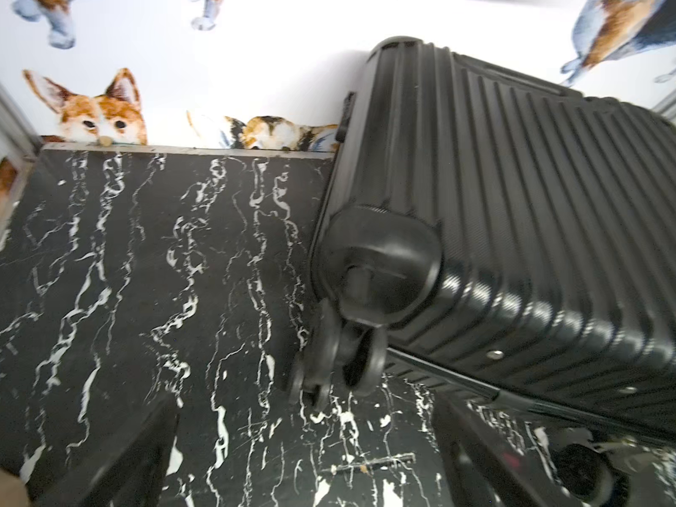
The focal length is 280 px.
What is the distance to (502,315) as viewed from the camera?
0.196 metres

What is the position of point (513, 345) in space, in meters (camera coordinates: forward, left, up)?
(0.214, -0.122, -0.060)

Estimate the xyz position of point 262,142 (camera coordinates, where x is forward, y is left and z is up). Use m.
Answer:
(0.531, 0.147, 0.201)

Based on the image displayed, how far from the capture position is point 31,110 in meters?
0.395

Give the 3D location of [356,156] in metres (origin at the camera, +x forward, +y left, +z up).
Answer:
(0.232, -0.014, 0.074)

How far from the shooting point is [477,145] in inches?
10.70

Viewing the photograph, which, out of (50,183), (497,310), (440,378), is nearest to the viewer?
(497,310)

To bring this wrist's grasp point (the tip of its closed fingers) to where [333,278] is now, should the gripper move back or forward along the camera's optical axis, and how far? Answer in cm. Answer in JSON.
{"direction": "forward", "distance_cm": 11.3}

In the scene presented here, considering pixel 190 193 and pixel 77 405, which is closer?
pixel 77 405

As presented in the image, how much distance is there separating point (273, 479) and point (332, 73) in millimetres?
531

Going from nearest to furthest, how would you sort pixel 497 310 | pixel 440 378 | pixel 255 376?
pixel 497 310, pixel 440 378, pixel 255 376

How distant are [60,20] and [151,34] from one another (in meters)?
0.108

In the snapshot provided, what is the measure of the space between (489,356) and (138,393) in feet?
1.136

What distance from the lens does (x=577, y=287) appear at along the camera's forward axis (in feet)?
0.689

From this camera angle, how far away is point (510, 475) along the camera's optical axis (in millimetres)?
68

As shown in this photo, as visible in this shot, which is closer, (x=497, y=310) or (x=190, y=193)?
(x=497, y=310)

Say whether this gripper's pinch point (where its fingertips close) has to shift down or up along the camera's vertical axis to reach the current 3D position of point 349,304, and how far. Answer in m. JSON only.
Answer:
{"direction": "up", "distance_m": 0.020}

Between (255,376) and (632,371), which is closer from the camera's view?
(632,371)

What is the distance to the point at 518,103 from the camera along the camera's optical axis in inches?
13.12

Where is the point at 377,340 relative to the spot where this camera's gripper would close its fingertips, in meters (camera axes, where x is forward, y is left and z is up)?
(0.082, -0.033, -0.001)

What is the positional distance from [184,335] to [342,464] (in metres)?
0.229

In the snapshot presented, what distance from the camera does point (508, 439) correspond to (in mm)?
379

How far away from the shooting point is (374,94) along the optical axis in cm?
28.0

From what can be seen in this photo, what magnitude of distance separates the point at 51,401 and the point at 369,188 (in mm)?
378

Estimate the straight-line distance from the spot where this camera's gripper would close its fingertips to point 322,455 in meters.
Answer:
0.271

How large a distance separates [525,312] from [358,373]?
114 millimetres

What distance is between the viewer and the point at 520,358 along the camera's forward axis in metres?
0.226
